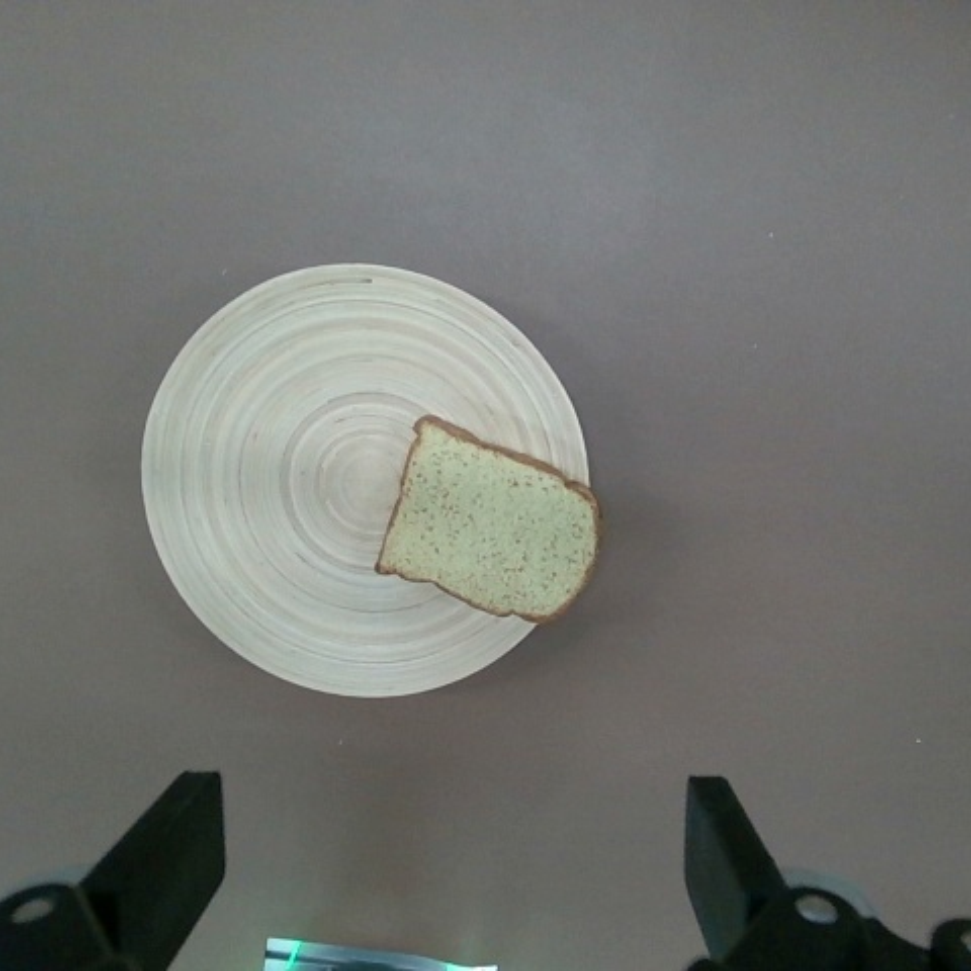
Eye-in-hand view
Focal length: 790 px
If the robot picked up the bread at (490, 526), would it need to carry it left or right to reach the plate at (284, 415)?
Left.

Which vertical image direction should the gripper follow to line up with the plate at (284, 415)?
Up.

